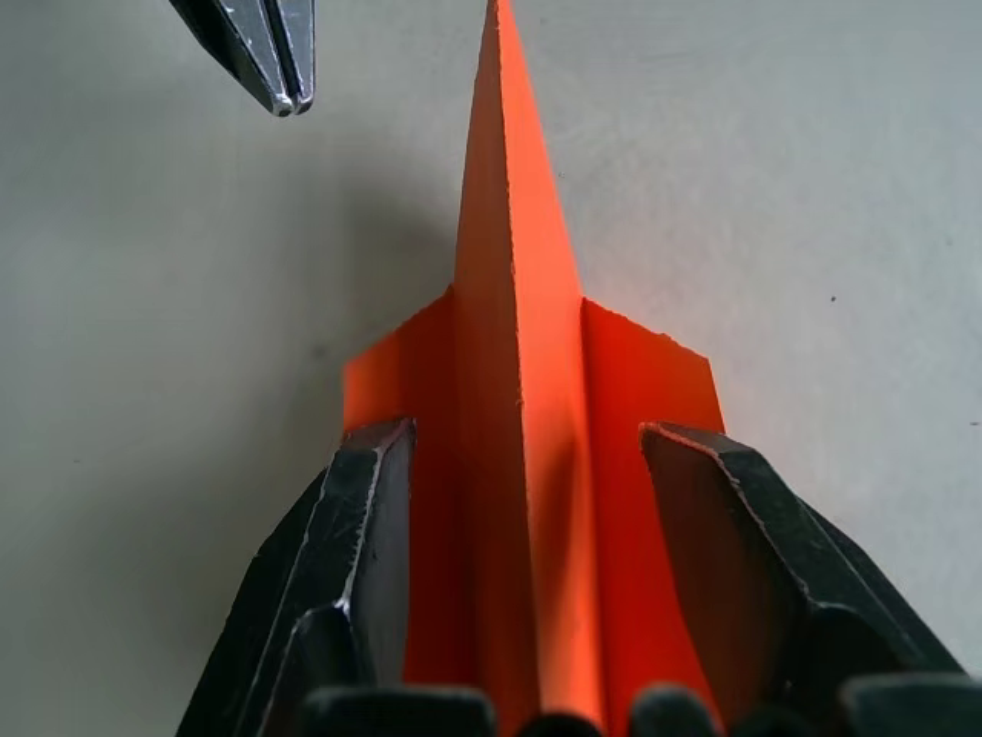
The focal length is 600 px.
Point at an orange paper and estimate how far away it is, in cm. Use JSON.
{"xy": [543, 605], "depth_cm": 7.9}
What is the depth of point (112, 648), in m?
0.11
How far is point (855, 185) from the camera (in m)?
0.14
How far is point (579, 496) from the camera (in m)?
0.10
